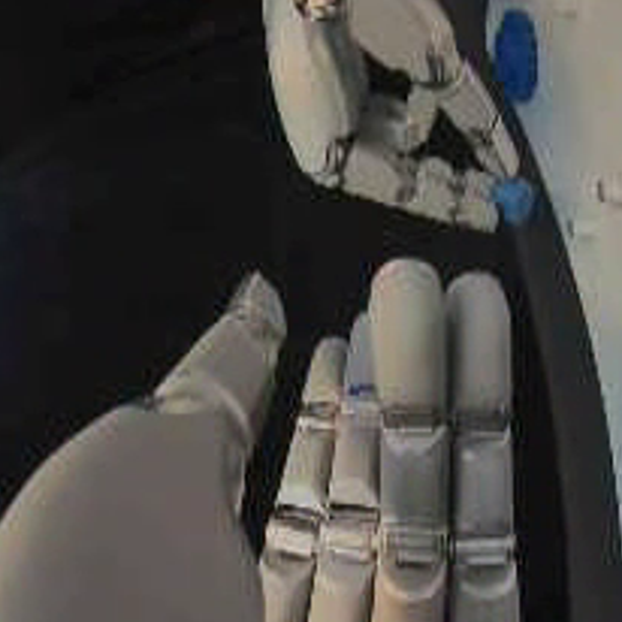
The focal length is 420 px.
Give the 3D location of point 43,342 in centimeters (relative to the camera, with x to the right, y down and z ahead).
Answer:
(-69.3, 3.6, 93.5)

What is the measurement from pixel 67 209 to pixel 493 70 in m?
1.20

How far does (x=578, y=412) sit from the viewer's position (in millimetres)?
273

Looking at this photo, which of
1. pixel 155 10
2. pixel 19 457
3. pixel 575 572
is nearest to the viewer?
pixel 575 572

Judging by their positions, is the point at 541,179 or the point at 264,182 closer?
the point at 541,179

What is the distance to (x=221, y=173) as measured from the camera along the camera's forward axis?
1.00 m

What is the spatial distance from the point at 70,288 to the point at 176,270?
1.120ft

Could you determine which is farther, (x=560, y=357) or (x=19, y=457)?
(x=19, y=457)

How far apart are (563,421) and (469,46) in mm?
327

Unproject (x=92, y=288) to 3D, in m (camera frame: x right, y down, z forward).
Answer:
(-0.548, -0.067, 0.961)

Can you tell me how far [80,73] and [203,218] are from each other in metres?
0.93

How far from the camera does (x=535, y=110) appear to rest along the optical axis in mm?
302

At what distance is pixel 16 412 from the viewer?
2.837 ft

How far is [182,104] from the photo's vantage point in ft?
3.89

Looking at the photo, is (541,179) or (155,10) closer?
(541,179)

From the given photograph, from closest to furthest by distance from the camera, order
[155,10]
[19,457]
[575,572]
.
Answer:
[575,572] < [19,457] < [155,10]

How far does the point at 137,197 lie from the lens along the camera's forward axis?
1.06 meters

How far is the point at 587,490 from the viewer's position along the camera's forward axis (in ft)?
0.83

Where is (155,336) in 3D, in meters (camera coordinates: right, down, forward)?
(-0.329, 0.036, 0.840)

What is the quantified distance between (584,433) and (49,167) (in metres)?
1.62

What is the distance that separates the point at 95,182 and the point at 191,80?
0.40 meters

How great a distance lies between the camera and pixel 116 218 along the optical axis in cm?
104.4

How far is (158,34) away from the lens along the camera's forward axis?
1.28 meters
